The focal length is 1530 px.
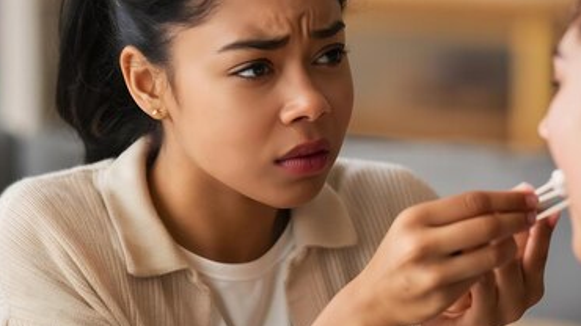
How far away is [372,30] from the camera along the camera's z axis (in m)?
5.49

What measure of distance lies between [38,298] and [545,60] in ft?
10.5

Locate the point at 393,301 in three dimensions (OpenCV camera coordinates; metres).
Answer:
(0.09, 0.12, 1.37)

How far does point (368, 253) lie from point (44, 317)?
40 cm

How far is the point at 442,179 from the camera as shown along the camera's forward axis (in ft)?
10.3

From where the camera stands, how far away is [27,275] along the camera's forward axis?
1.63 m

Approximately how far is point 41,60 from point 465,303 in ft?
9.22

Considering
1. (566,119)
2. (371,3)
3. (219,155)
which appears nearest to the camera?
(566,119)

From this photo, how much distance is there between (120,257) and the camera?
66.0 inches

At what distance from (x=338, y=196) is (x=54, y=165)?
162 cm

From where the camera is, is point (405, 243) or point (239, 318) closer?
point (405, 243)

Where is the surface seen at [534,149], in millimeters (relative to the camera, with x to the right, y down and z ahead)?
(734, -40, 4577)

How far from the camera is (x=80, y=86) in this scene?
5.88 feet

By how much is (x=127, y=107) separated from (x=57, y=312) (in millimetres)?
305

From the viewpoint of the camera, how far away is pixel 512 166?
3.12 metres

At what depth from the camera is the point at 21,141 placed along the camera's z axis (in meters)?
3.42

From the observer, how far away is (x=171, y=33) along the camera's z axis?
1.65 meters

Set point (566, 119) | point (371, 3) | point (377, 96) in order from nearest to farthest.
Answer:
point (566, 119)
point (371, 3)
point (377, 96)

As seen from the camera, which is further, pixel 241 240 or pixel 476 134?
pixel 476 134

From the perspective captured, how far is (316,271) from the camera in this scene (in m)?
1.76

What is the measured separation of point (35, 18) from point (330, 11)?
264 cm

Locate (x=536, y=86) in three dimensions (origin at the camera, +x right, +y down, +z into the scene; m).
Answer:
(0.74, -0.23, 4.61)

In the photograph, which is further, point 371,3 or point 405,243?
point 371,3
